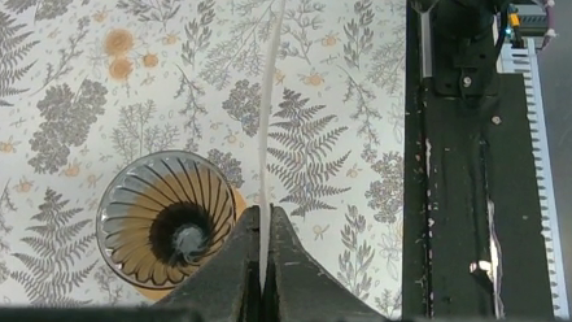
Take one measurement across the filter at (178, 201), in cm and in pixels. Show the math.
Real span ~ 10.8 cm
Opposite edges: (110, 264), (216, 168)
Span in pixels = sqrt((216 - 110)**2 + (264 - 168)**2) = 143 px
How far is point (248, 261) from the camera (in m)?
0.102
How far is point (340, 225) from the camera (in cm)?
53.6
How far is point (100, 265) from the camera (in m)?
0.547
